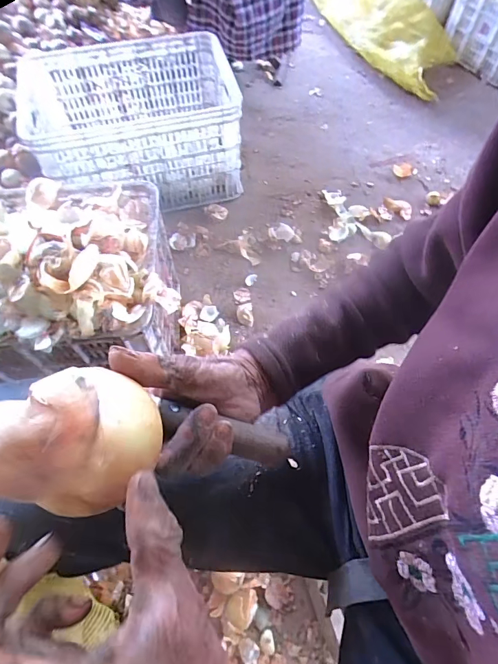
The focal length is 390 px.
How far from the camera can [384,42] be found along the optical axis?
153.1 centimetres

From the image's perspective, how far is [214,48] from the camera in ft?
3.896

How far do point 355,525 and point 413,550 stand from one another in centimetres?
12.4

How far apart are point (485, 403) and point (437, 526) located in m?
0.091

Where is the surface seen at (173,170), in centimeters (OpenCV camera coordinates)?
(-20.6, -44.1, 105.5)

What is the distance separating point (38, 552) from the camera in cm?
18.4

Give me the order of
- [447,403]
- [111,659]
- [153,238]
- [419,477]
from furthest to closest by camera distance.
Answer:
[153,238], [419,477], [447,403], [111,659]

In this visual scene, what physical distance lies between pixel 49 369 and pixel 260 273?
1.829 ft

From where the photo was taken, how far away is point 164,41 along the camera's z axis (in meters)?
1.150

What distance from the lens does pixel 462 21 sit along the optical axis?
56.16 inches

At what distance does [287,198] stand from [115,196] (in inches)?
23.05

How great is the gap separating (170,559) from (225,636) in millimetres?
659

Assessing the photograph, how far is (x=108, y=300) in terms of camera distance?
1.984 ft

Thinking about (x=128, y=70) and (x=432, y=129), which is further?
(x=432, y=129)

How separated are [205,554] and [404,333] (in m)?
0.276

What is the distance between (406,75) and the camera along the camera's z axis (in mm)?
1472

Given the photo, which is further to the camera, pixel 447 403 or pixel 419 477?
pixel 419 477

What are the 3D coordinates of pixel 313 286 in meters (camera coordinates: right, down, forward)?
(0.167, -0.117, 1.002)

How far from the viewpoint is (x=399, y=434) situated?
235 millimetres

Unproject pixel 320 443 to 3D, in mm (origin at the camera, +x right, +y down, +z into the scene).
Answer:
(75, 117, 403)

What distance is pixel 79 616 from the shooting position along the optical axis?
179mm

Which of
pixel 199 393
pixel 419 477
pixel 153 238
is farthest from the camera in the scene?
pixel 153 238

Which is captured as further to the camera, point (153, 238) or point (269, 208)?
point (269, 208)
